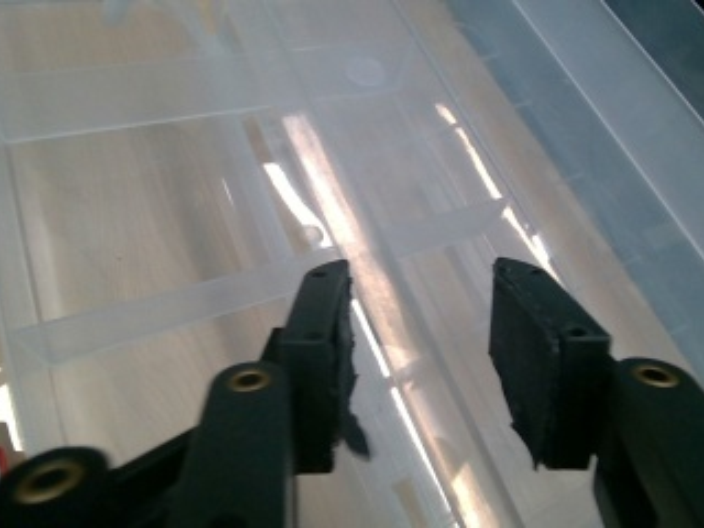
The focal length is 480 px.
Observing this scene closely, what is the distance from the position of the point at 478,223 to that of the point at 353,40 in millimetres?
198

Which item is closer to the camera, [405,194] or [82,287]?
[82,287]

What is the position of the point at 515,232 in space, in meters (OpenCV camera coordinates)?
(0.123, -0.024, 0.350)

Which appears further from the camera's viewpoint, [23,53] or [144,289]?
[23,53]

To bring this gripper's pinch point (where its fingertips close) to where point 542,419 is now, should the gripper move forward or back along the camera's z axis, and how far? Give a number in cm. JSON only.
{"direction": "back", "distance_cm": 3.7}

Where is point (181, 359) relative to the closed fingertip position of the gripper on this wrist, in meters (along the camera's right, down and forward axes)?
(-0.108, 0.046, 0.155)

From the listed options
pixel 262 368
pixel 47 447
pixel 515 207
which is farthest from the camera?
pixel 515 207

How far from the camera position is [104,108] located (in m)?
0.332

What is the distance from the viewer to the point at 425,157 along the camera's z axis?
1.200 ft

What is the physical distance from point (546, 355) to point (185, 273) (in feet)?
0.825

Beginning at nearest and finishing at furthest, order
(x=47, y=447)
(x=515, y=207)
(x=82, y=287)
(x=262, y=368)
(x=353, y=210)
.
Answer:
1. (x=262, y=368)
2. (x=47, y=447)
3. (x=82, y=287)
4. (x=353, y=210)
5. (x=515, y=207)

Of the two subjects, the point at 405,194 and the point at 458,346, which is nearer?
the point at 458,346

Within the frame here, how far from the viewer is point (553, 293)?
8.4 cm

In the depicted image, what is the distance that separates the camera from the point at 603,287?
0.342 metres

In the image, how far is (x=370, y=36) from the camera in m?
0.419

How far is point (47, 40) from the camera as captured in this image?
0.349 meters

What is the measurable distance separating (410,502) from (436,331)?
0.328 feet

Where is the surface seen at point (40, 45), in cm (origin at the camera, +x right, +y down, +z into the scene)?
(-21.6, -15.3, 34.6)

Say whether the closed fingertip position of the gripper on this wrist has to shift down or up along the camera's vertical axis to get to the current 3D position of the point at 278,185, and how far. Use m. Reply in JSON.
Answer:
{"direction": "up", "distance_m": 0.060}

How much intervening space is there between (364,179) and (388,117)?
0.067m

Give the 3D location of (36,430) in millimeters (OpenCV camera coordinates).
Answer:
(-152, 80, 239)

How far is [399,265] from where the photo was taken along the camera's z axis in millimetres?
318

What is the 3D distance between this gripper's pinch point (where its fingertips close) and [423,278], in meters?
0.208

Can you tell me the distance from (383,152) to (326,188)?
0.188 ft

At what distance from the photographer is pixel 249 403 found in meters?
0.065

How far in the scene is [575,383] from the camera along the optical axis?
7.1 cm

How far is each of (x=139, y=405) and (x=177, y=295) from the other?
0.206 ft
